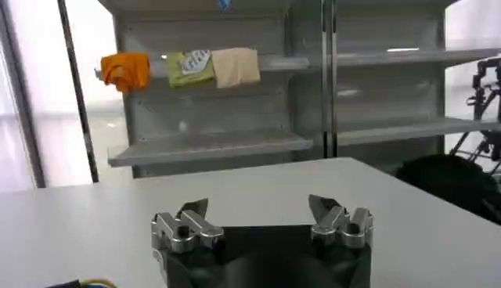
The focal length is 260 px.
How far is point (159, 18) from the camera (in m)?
1.380
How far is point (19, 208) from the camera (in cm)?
47.0
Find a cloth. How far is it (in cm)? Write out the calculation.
Location: (236, 60)
Edge pixels: (214, 70), (258, 64)
Span in pixels = sqrt((258 - 214)^2 + (70 - 64)^2) = 44 px
Actual span ≈ 18.6 cm
Distance = focal length * actual span / span in pixels = 260 * 18.6 / 44 = 109.9 cm
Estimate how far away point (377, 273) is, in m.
0.249
